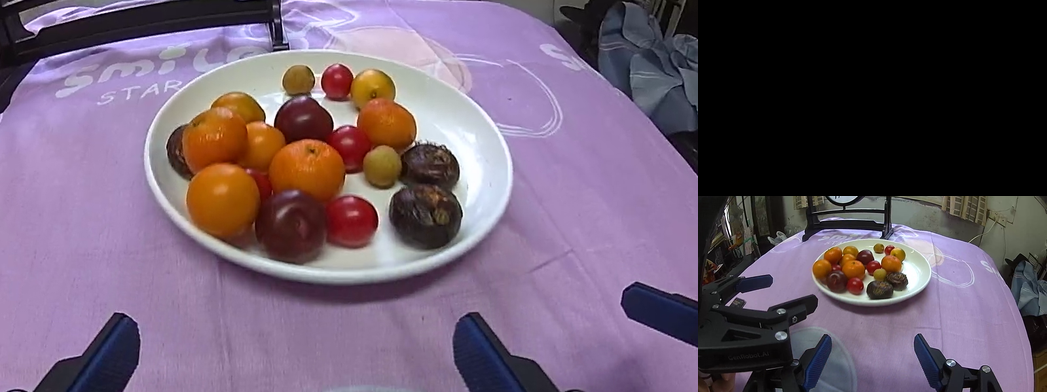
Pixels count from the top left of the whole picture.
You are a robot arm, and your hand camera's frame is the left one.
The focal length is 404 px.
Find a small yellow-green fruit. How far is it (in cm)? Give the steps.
Pixel: (381, 165)
Endpoints: (381, 145), (381, 189)
Apparent span = 189 − 145 = 44 px
True span ≈ 2.9 cm
Distance = focal length × true span / apparent span = 404 × 2.9 / 44 = 26.6 cm
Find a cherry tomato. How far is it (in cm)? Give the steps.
Pixel: (352, 221)
Endpoints: (351, 195), (355, 249)
Apparent span = √((355 − 351)² + (249 − 195)²) = 54 px
True span ≈ 3.0 cm
Distance = focal length × true span / apparent span = 404 × 3.0 / 54 = 22.4 cm
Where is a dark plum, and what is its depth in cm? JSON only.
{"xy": [292, 226], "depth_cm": 20.0}
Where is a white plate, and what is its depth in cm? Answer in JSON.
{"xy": [488, 145], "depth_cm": 27.3}
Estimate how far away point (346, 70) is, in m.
0.334
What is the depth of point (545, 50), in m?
0.437
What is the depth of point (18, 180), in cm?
27.7
